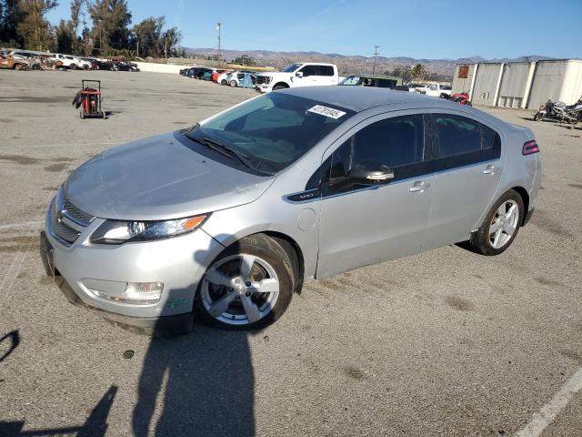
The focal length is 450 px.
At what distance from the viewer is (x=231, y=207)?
279cm

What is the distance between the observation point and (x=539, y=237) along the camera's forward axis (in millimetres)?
5422

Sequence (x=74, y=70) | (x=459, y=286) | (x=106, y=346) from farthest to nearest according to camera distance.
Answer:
(x=74, y=70)
(x=459, y=286)
(x=106, y=346)

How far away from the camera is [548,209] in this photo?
6.60 metres

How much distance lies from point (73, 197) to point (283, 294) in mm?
1551

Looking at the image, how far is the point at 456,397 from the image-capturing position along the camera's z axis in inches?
104

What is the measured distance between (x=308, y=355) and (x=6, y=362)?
1.79 m

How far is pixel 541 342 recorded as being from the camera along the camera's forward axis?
10.7 feet

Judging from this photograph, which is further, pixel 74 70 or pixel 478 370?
pixel 74 70

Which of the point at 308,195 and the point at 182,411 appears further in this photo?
the point at 308,195

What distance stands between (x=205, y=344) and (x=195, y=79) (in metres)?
53.6

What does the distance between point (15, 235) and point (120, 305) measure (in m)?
2.37

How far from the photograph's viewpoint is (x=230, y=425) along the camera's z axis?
2.31 meters

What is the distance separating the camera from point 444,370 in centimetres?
287

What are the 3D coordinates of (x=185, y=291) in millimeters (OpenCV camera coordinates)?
(-645, 446, 2723)

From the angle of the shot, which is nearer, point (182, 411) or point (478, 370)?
point (182, 411)

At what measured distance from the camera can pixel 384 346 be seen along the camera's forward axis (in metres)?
3.06

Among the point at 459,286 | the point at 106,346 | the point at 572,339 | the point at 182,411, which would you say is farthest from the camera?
the point at 459,286

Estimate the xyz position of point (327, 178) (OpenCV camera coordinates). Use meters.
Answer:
(0.26, -0.28, 3.20)

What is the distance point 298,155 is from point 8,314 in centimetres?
226

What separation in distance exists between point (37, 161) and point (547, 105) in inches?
1030

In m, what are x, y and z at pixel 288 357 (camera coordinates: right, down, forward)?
(-0.01, 0.89, 2.87)

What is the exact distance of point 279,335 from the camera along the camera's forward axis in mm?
3084
